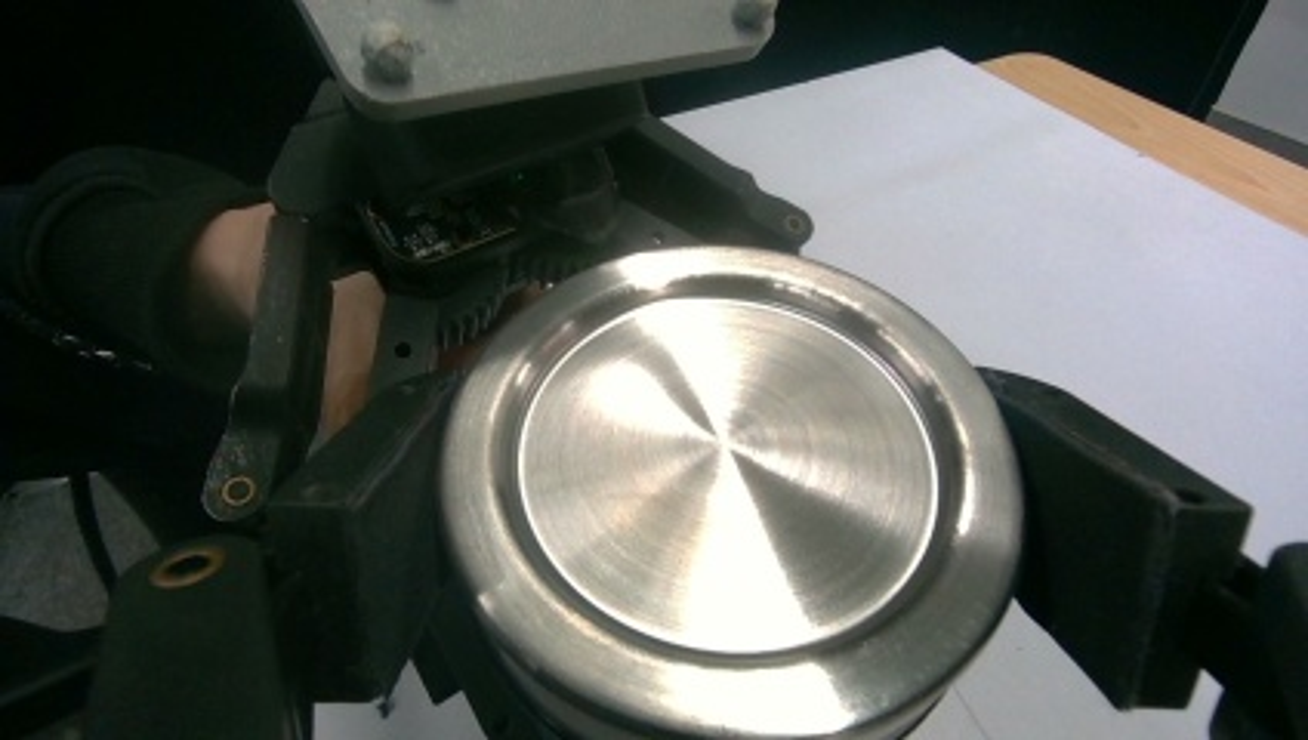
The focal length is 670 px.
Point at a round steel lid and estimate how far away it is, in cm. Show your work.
Location: (732, 497)
Edges: (442, 491), (1019, 491)
Apparent span = 1019 − 442 = 577 px
Physical span ≈ 6.3 cm
Depth = focal length × physical span ÷ apparent span = 670 × 6.3 ÷ 577 = 7.3 cm
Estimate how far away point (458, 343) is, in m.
0.13
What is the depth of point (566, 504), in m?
0.07
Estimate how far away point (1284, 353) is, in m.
0.29
